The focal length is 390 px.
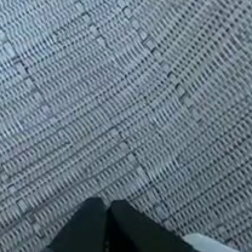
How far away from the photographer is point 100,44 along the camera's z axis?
4.29 inches

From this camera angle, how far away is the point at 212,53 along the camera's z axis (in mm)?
110

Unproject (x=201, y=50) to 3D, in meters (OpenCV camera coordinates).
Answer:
(0.020, -0.020, 0.110)

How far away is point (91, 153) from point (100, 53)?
2.7 centimetres

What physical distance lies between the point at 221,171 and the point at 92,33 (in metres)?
0.051

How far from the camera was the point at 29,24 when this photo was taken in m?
0.104

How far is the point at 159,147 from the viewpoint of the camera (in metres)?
0.109

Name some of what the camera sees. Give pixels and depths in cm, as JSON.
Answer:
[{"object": "mat", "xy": [85, 158], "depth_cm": 10.3}]

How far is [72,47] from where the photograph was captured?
107mm

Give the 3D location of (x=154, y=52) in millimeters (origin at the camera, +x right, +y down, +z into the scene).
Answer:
(7, -20, 112)

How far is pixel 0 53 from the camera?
0.330 feet

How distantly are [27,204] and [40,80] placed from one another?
32mm

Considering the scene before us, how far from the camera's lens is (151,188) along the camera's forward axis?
106 mm

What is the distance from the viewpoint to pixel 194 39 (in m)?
0.111
